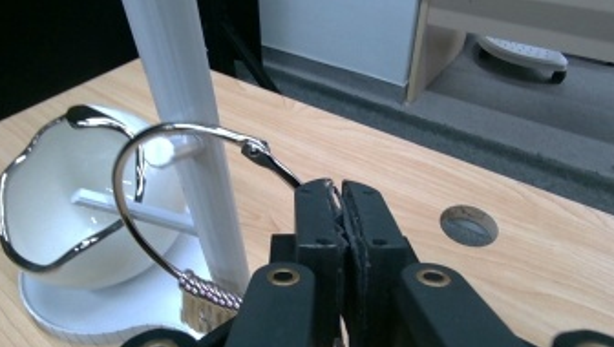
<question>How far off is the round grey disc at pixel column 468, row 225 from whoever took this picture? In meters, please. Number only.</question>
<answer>0.363</answer>
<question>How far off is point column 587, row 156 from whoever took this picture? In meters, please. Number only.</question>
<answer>1.364</answer>
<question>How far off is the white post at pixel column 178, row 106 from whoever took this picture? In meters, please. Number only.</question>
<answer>0.127</answer>
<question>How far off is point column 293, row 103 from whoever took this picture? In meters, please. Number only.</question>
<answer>0.521</answer>
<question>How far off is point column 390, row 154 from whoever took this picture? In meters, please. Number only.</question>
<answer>0.437</answer>
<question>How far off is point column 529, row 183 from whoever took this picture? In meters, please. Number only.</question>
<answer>1.279</answer>
